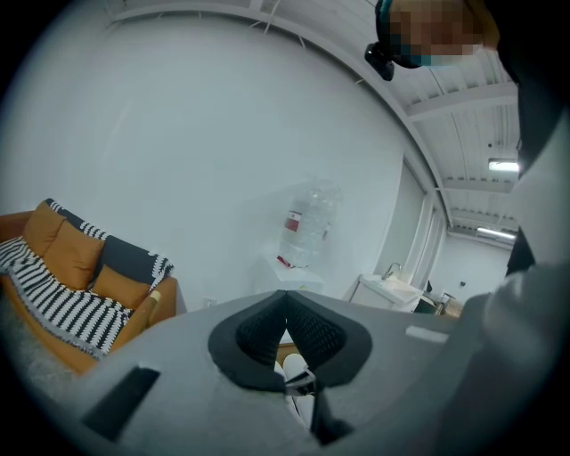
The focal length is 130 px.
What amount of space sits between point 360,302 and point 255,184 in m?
1.487

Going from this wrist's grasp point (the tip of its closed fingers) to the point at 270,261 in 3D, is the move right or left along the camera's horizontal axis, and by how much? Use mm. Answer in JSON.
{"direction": "left", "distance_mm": 98}

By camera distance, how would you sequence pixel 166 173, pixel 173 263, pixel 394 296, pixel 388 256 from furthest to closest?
pixel 388 256
pixel 394 296
pixel 173 263
pixel 166 173

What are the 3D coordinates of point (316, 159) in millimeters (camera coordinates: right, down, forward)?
(222, -477, 898)

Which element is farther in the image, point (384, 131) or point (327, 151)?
point (384, 131)

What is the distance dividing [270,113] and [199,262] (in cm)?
107.0

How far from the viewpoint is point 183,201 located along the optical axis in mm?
667

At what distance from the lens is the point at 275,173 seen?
2.684 feet

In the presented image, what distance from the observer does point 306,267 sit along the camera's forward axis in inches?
32.50

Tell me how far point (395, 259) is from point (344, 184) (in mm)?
1842

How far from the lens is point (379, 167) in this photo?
3.808ft

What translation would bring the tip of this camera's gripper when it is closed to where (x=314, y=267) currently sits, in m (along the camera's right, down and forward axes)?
(0.224, 0.280, 0.927)

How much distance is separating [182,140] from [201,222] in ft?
1.681

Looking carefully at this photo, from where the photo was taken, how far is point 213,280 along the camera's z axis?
0.794 meters

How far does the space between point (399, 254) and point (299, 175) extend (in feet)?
7.438

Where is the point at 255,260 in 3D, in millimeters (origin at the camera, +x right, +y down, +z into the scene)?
(-203, 229, 864)

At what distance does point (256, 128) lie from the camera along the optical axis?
2.394ft

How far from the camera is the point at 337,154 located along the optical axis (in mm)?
954

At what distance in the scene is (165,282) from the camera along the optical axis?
60.6 centimetres

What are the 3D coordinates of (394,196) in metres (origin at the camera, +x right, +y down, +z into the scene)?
(1.308, -0.356, 1.336)

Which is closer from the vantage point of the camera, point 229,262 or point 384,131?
point 229,262

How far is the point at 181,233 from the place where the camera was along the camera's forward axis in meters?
0.687

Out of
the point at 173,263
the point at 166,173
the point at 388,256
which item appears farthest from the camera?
the point at 388,256

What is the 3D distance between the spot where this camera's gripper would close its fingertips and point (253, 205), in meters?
0.748

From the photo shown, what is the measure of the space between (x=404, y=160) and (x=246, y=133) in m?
2.332

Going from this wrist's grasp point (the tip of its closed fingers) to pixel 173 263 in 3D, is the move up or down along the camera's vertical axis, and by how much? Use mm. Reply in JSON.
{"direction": "down", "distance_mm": 183}

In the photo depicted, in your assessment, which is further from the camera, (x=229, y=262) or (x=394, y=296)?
(x=394, y=296)
